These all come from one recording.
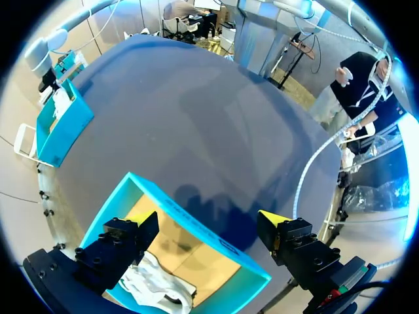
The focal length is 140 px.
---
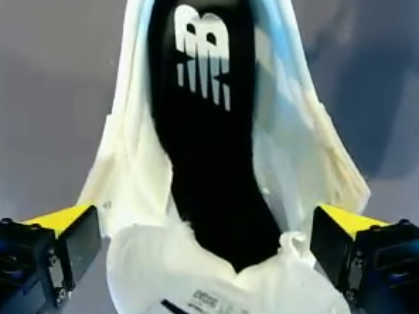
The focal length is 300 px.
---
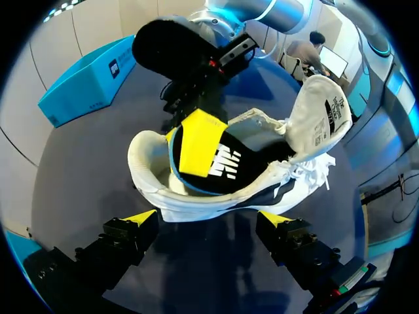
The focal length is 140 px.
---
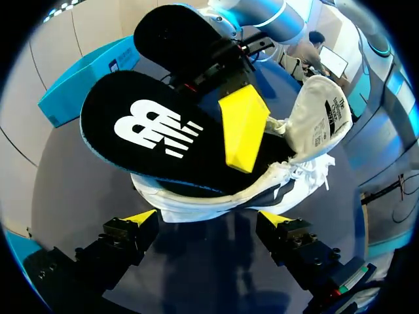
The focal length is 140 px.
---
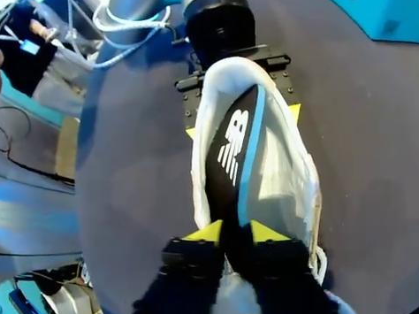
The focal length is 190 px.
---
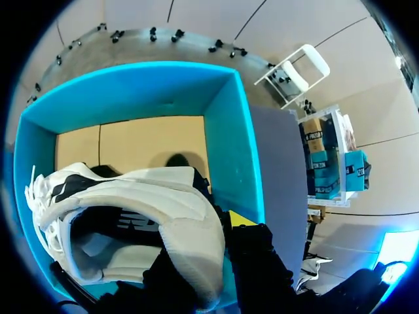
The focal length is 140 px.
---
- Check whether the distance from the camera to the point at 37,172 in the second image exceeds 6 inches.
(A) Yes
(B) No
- A
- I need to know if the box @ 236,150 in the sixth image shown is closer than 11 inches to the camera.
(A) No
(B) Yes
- B
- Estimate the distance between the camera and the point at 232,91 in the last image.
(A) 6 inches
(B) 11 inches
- A
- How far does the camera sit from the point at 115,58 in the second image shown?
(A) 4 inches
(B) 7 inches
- B
